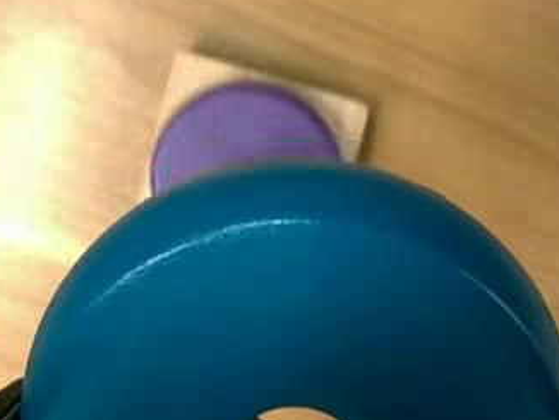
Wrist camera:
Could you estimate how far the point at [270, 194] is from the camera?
Around 6.9cm.
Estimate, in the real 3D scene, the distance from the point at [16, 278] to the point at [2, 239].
Around 2.0cm.
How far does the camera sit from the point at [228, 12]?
Around 28.5cm.
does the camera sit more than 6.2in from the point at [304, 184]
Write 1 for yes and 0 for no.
0
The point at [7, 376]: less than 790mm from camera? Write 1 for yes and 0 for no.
1
